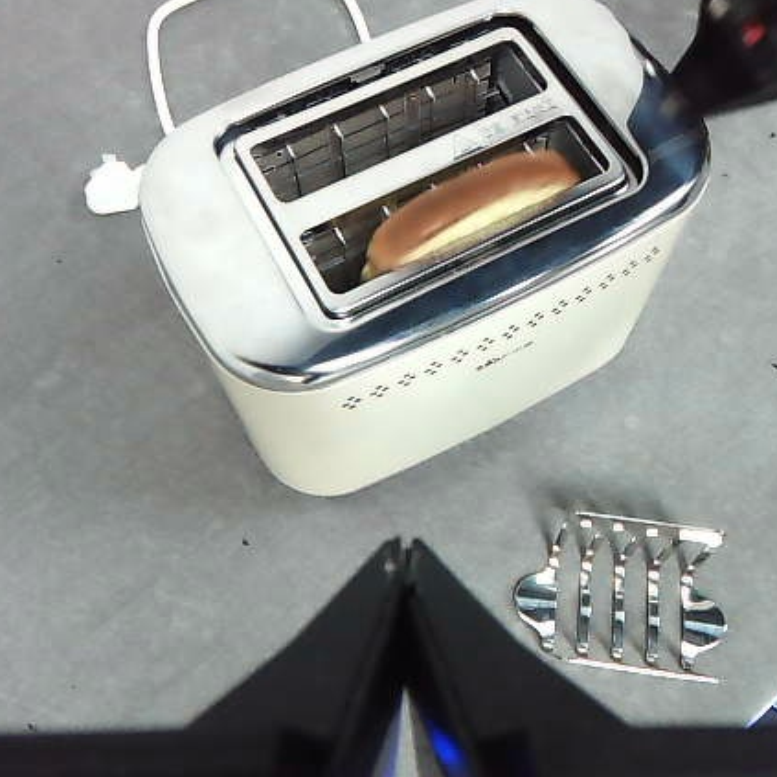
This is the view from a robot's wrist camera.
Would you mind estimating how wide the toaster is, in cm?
I'd estimate 24.5 centimetres.
